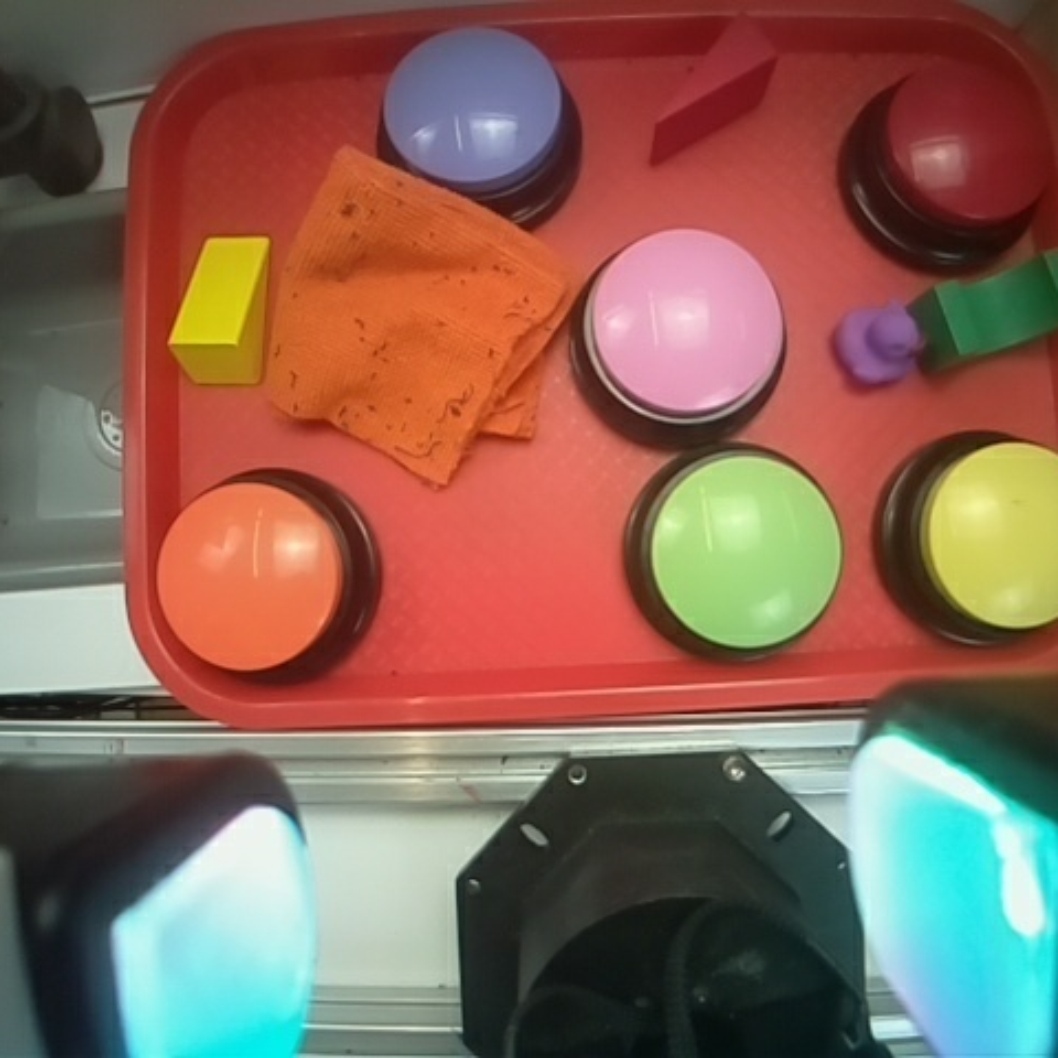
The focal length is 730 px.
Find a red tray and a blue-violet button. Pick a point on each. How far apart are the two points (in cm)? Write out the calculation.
Red tray: at (468, 651), depth ~ 29.8 cm
Blue-violet button: at (477, 117), depth ~ 27.9 cm
Difference across the image ~ 21.1 cm
Depth difference = 29.8 - 27.9 = 1.9 cm
Distance = sqrt(difference across the image**2 + depth difference**2) = sqrt(21.1**2 + 1.9**2) = 21.2 cm
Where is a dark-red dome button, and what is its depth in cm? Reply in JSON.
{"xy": [959, 146], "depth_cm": 27.7}
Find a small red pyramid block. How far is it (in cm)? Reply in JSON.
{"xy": [715, 91], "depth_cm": 28.7}
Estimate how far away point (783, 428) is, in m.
0.303
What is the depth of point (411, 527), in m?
0.301
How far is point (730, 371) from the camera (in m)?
0.276
